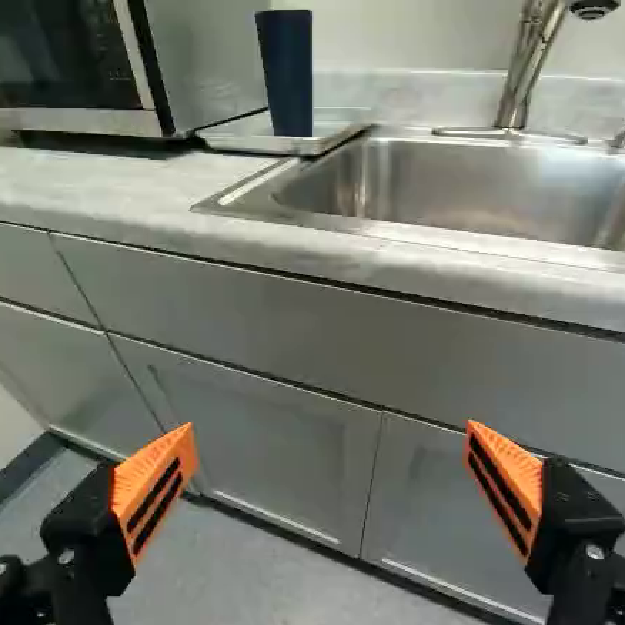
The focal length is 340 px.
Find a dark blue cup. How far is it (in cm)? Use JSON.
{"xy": [283, 29], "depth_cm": 49.3}
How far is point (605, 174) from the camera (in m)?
0.55
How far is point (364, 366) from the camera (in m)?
0.39
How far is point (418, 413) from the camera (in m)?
0.42
